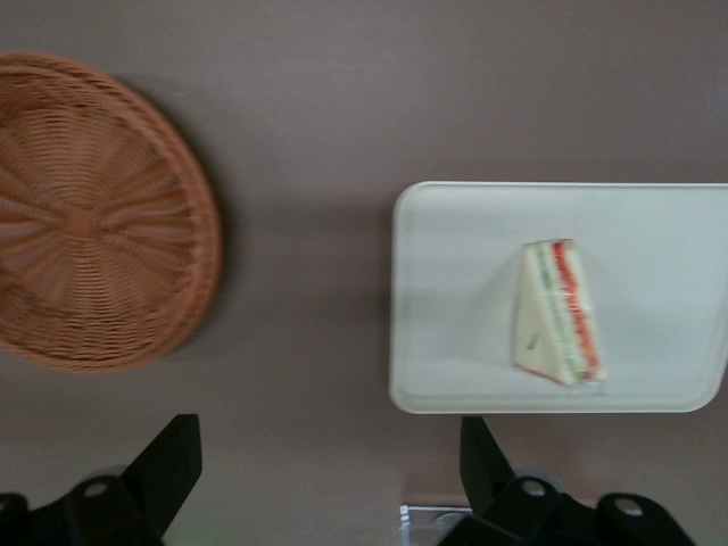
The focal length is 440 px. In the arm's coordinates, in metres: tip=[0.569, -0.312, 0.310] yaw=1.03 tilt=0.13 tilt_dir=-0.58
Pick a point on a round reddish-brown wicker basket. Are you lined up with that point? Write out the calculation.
Round reddish-brown wicker basket: at (109, 222)
Going straight down, the gripper lands at: (354, 243)
Error right in the picture ≈ -0.243 m
Error up in the picture ≈ 0.026 m
Picture right, in the arm's axes = (cos(yaw), sin(yaw)) = (cos(1.03), sin(1.03)) = (0.515, 0.857)
Picture up, in the arm's axes = (-sin(yaw), cos(yaw)) = (-0.857, 0.515)
Move = error right × picture right + error up × picture up = -0.243 × (0.515, 0.857) + 0.026 × (-0.857, 0.515) = (-0.147, -0.195) m
Goal = tip + move = (0.569, -0.312) + (-0.147, -0.195) = (0.422, -0.507) m
Distance to move = √((-0.147)² + (-0.195)²) = 0.244 m
Lined up (within 0.02 m)? 0.244 ≥ 0.02, so no
